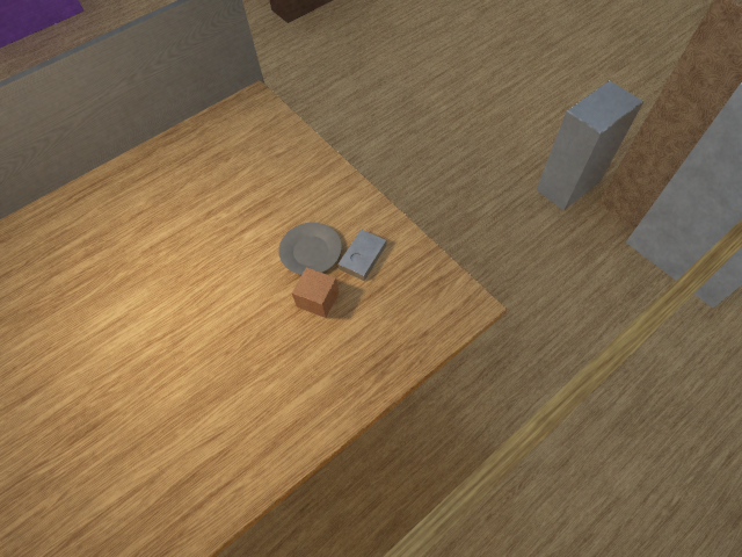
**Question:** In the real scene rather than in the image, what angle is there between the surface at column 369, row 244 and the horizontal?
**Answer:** 0 degrees

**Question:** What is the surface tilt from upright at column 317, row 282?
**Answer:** 90 degrees

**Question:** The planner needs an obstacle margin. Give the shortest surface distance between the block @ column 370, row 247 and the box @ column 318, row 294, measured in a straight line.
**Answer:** 5 centimeters

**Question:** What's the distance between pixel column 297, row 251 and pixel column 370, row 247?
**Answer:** 18 centimeters

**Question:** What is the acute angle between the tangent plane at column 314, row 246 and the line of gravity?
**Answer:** 90 degrees

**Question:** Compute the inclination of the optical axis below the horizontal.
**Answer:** 60 degrees

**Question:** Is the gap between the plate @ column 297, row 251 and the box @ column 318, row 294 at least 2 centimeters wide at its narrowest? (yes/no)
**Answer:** no

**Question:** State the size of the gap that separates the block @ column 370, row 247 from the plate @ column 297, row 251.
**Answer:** 1 centimeter

